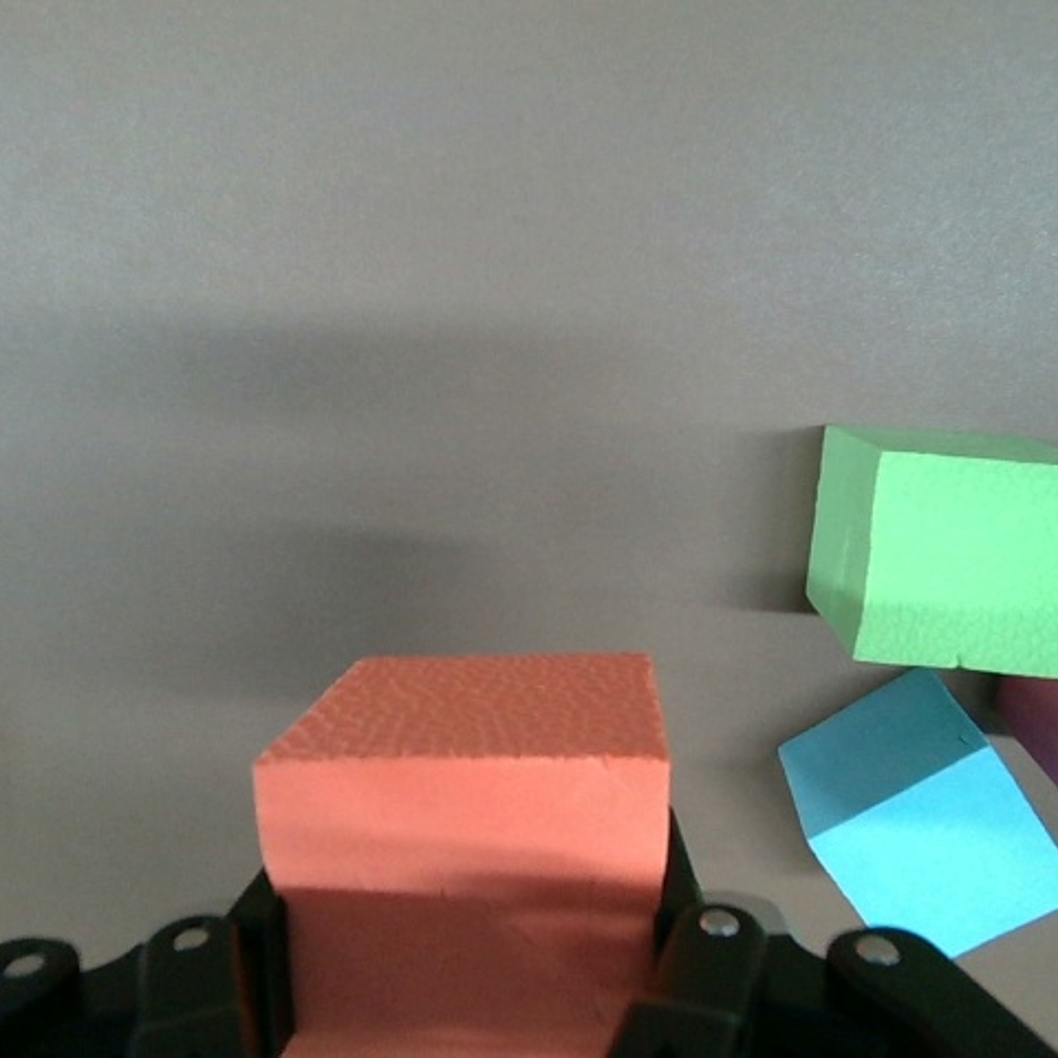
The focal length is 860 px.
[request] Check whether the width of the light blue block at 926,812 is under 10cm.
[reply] Yes
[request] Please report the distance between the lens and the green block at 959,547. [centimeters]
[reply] 22.9cm
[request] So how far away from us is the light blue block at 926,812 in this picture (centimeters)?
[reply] 25.2cm
